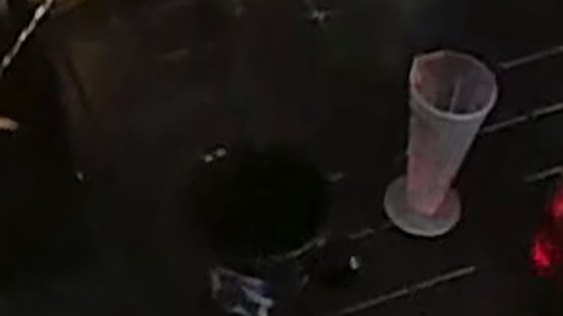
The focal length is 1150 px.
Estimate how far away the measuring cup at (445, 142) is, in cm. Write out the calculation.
Edges: (460, 51), (417, 237)
Physical size ≈ 12.6 cm
Size in pixels = √((460 − 417)² + (237 − 51)²) = 191 px
Depth = focal length × physical size ÷ size in pixels = 1150 × 12.6 ÷ 191 = 75.9 cm
